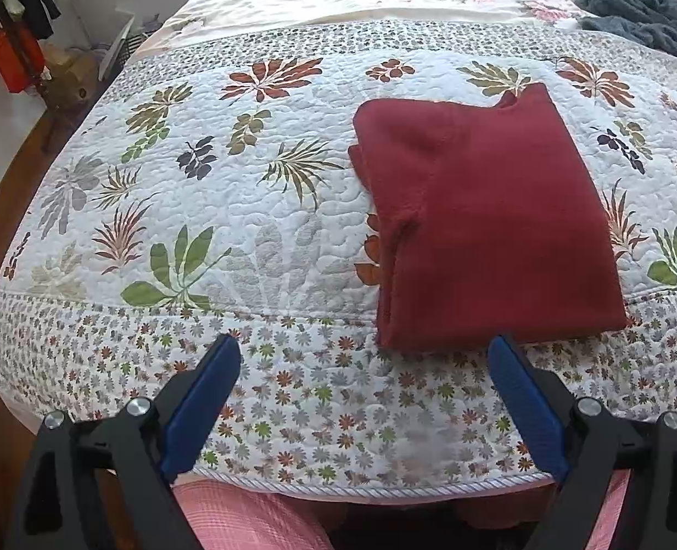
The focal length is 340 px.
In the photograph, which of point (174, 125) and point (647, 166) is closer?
point (647, 166)

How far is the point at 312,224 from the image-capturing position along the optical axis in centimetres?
33.8

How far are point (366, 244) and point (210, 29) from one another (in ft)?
2.56

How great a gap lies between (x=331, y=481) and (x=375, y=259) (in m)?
0.20

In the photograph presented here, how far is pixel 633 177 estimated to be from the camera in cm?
30.3

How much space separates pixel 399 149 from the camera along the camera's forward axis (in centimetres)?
29.5

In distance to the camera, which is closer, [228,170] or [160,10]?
[228,170]

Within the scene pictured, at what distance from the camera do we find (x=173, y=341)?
0.29m

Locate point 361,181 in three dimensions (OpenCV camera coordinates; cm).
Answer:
(2.4, -10.1, 35.7)

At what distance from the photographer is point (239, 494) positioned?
258 mm

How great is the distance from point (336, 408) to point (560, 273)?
0.723 feet

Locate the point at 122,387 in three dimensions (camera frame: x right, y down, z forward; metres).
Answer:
(-0.216, 0.115, 0.272)

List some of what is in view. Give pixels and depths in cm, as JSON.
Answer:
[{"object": "floral quilt", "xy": [231, 230], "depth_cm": 33.6}, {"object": "red garment", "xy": [484, 230], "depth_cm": 26.5}]

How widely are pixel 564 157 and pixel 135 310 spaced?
478mm

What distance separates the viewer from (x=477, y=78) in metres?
0.44

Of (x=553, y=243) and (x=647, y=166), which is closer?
(x=553, y=243)

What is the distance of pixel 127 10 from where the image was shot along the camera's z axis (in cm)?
140.6

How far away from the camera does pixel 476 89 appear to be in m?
0.42
